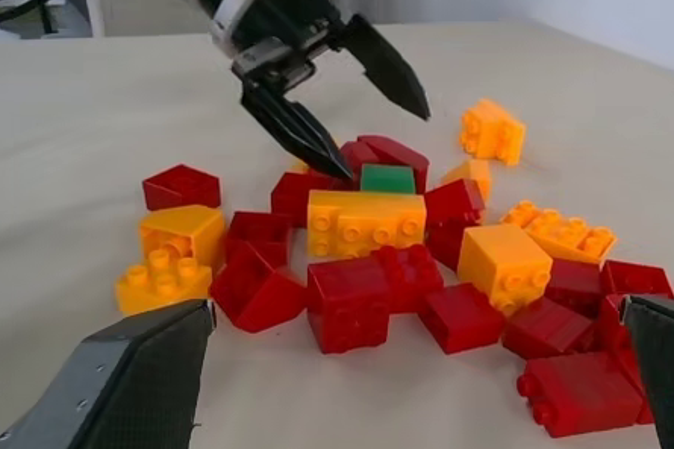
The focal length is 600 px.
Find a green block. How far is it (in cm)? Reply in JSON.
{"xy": [388, 179], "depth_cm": 34.9}
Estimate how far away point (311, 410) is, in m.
0.24
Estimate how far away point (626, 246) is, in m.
0.37
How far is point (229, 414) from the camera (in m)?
0.23
